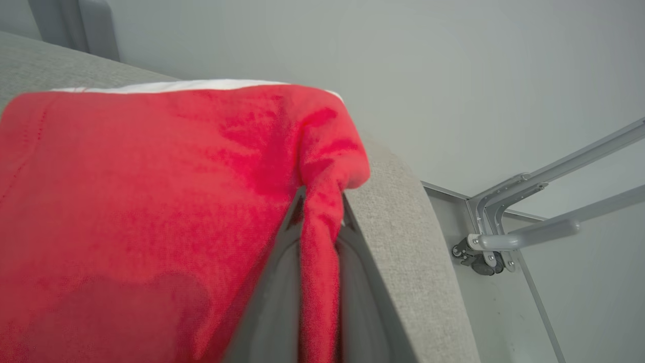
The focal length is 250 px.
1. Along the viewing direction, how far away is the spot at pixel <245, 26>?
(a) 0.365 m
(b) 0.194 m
a
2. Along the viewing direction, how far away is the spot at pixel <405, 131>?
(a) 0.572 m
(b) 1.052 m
a
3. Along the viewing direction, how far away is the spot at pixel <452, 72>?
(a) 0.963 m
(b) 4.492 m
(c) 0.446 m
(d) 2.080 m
c
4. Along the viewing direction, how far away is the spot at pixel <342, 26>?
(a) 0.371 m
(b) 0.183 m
a
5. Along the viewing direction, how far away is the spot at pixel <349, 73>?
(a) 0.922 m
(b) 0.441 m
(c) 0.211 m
b
